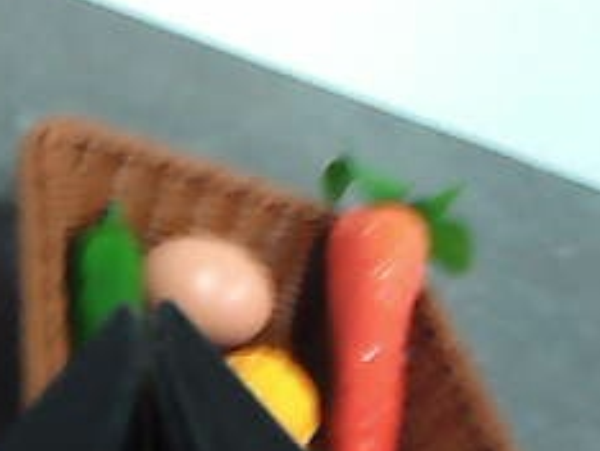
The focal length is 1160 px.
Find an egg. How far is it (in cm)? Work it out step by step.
Position in the image: (211, 278)
Opposite edges: (156, 246), (267, 320)
Size in the image = sqrt((267 - 156)**2 + (320 - 246)**2) = 133 px
Actual size ~ 5.6 cm
Distance = focal length * actual size / size in the image = 1160 * 5.6 / 133 = 48.8 cm
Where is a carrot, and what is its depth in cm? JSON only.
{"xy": [380, 244], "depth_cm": 50.4}
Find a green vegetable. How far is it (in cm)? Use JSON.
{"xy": [108, 270], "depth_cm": 45.8}
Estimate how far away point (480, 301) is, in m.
0.69
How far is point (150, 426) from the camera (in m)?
0.11
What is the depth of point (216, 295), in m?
0.48
